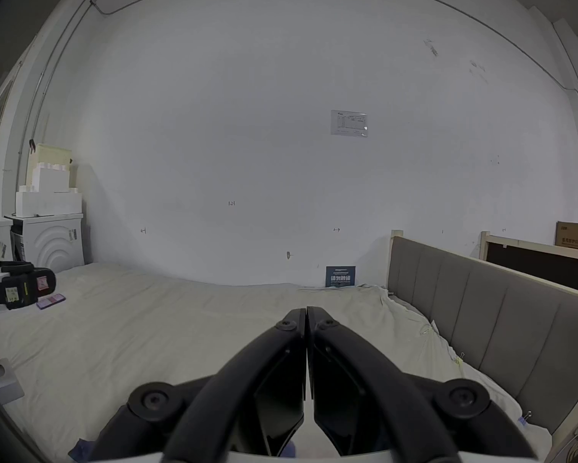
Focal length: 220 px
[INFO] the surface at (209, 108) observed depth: 45.8 inches
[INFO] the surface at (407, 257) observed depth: 36.4 inches
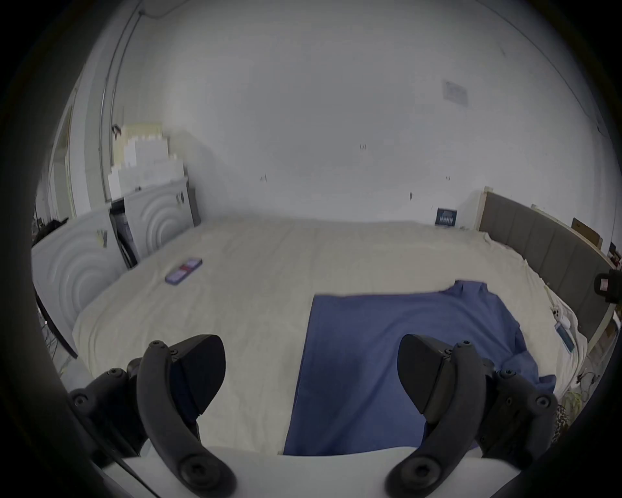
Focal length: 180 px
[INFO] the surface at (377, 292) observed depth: 20.1 inches
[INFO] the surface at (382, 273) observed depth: 23.4 inches
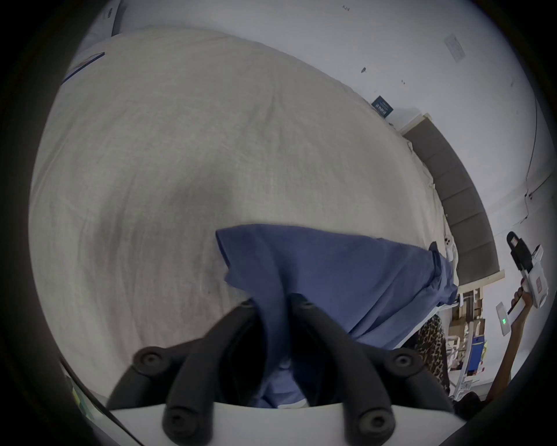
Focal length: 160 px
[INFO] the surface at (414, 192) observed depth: 16.9 inches
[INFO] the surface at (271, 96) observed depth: 8.3 inches
